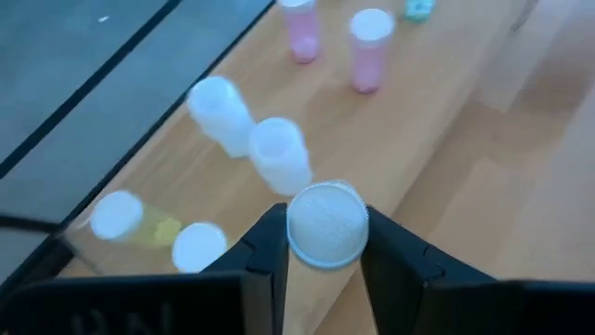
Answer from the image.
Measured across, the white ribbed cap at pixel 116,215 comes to 2.8 cm.
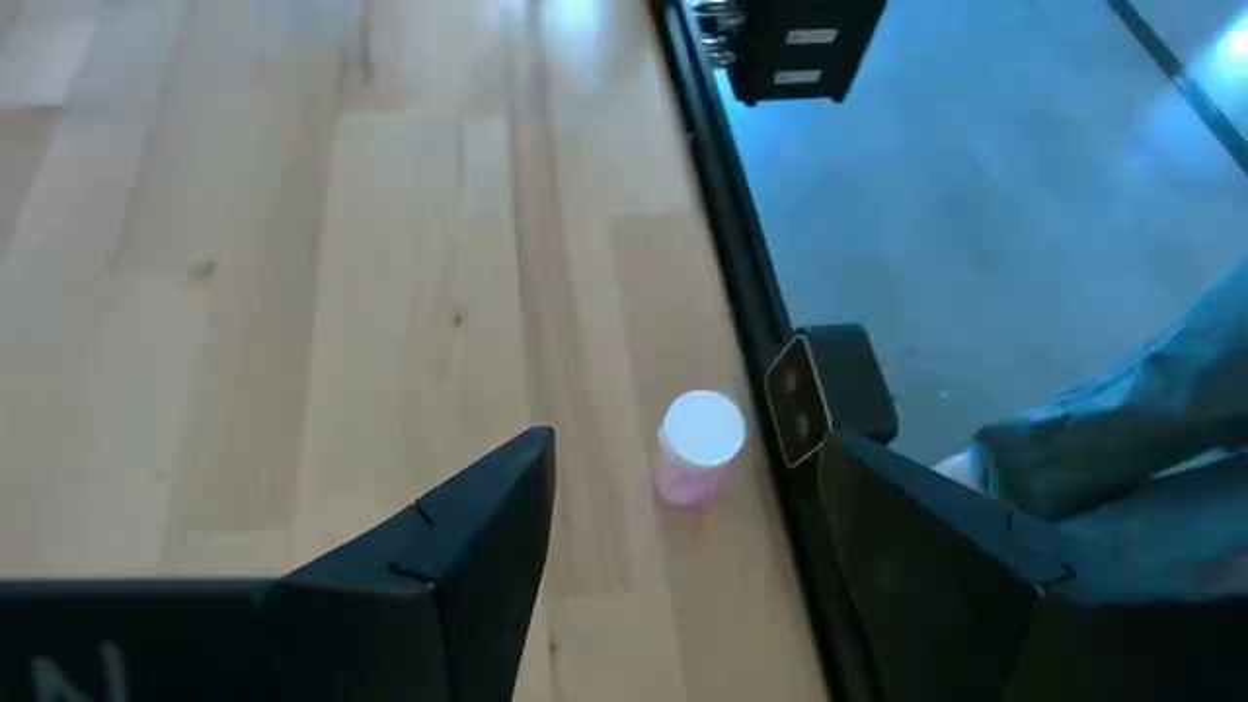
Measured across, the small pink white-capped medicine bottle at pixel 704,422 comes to 2.5 cm.
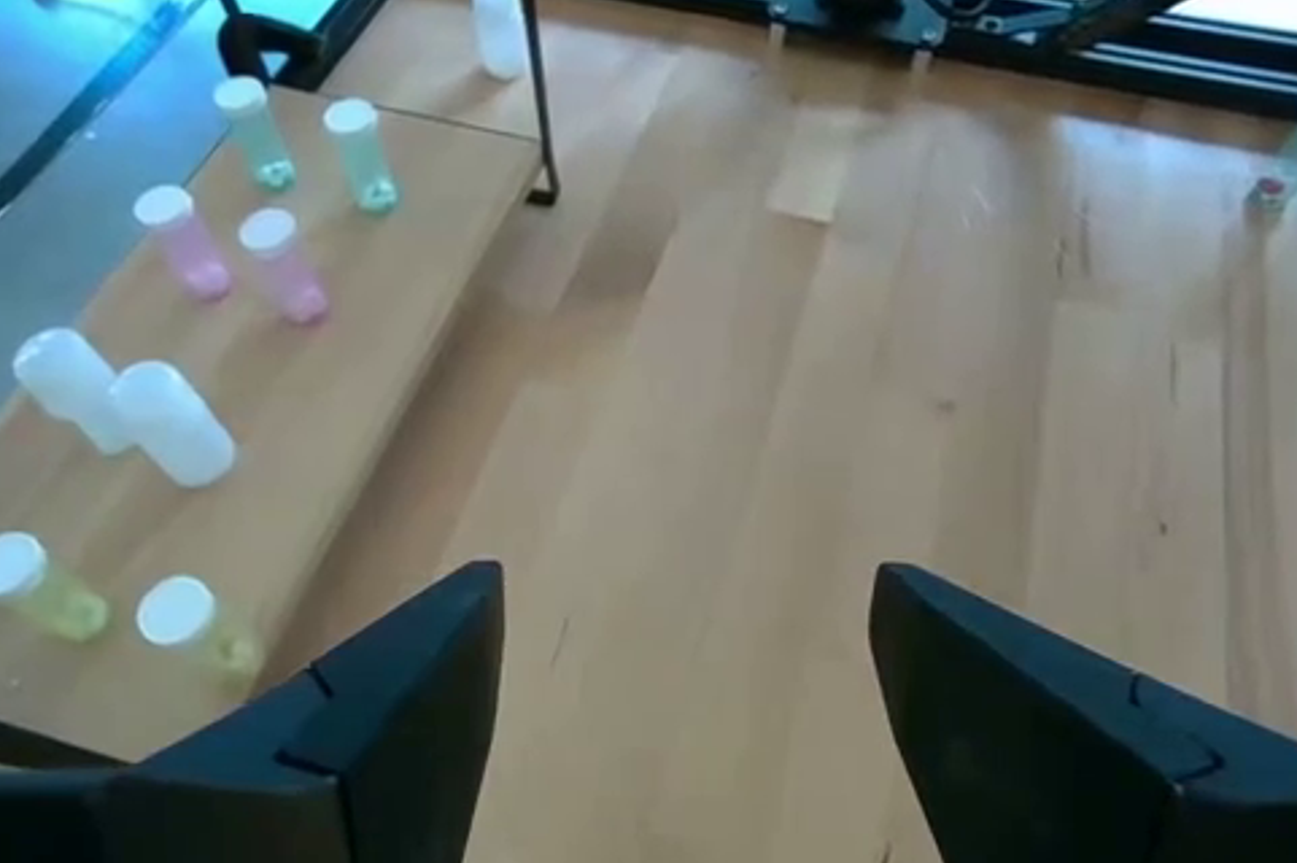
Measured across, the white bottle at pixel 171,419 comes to 3.4 cm.
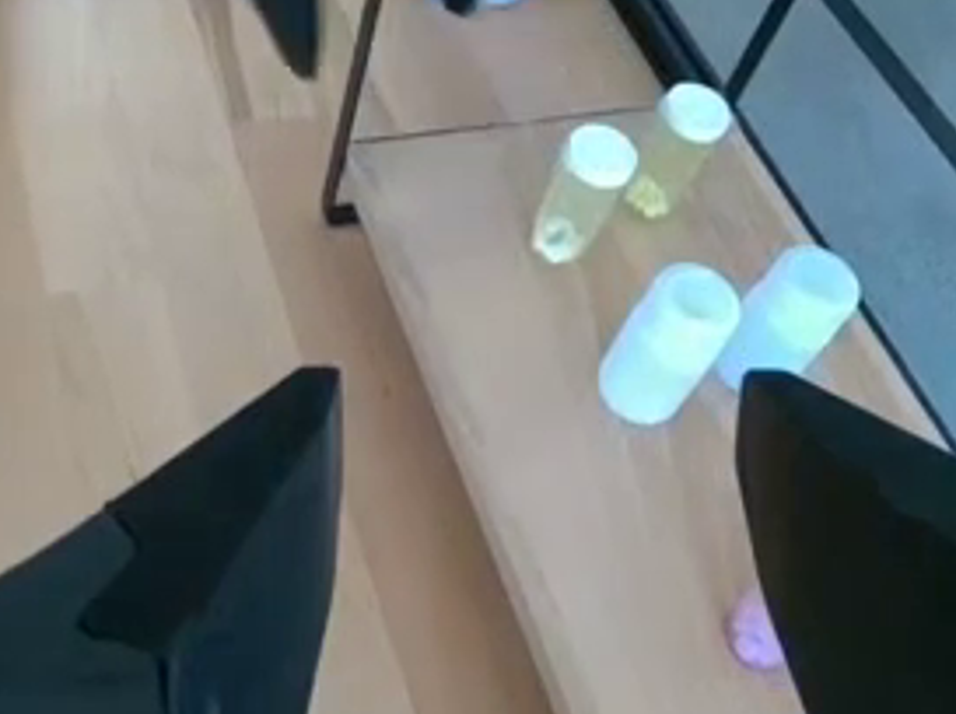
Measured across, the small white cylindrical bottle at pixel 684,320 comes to 3.4 cm.
